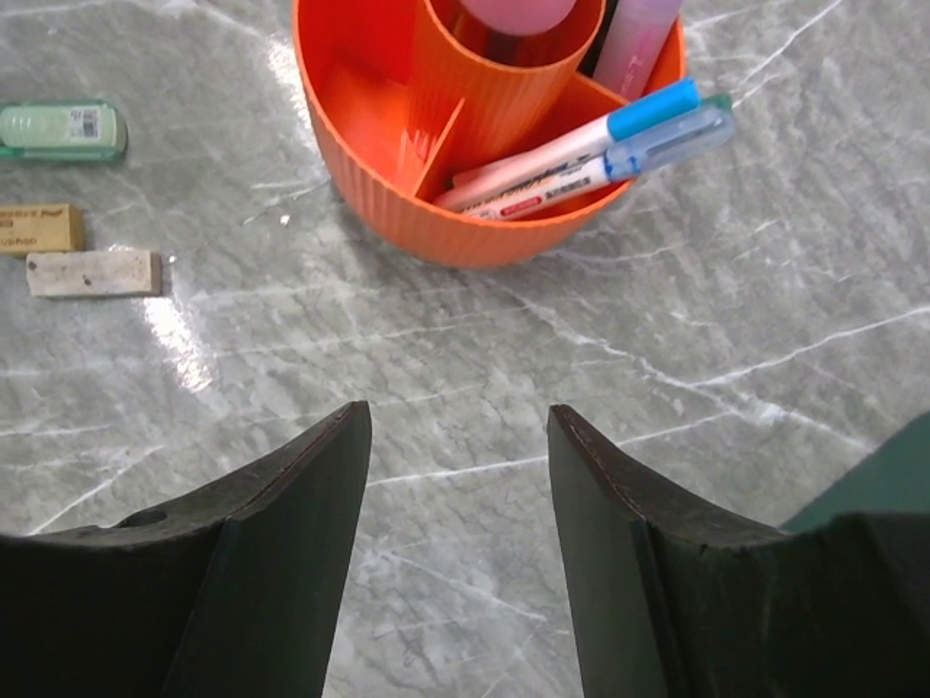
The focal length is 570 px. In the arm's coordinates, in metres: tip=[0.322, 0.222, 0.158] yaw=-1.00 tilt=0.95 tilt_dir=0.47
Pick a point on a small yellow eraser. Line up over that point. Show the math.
Small yellow eraser: at (31, 229)
Spot straight below the gripper: (428, 401)
Gap right in the picture ~ -0.184 m
Gap up in the picture ~ 0.079 m
Picture right, in the arm's axes = (cos(yaw), sin(yaw)) = (cos(-1.00), sin(-1.00)) = (0.540, -0.841)
Picture up, in the arm's axes = (-sin(yaw), cos(yaw)) = (0.841, 0.540)
Move = gap right * picture right + gap up * picture up = -0.184 * (0.540, -0.841) + 0.079 * (0.841, 0.540) = (-0.033, 0.197) m
New position = tip + move = (0.322, 0.222) + (-0.033, 0.197) = (0.289, 0.419) m
Distance to move = sqrt((-0.033)**2 + 0.197**2) = 0.200 m
Already lined up (within 0.02 m)? 0.200 >= 0.02, so no
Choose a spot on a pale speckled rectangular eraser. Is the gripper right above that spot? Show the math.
Pale speckled rectangular eraser: at (121, 272)
Spot straight below the gripper: (428, 401)
Gap right in the picture ~ -0.146 m
Gap up in the picture ~ 0.060 m
Picture right, in the arm's axes = (cos(yaw), sin(yaw)) = (cos(-1.00), sin(-1.00)) = (0.540, -0.841)
Picture up, in the arm's axes = (-sin(yaw), cos(yaw)) = (0.841, 0.540)
Move = gap right * picture right + gap up * picture up = -0.146 * (0.540, -0.841) + 0.060 * (0.841, 0.540) = (-0.028, 0.155) m
New position = tip + move = (0.322, 0.222) + (-0.028, 0.155) = (0.294, 0.377) m
Distance to move = sqrt((-0.028)**2 + 0.155**2) = 0.158 m
Lined up (within 0.02 m)? 0.158 >= 0.02, so no
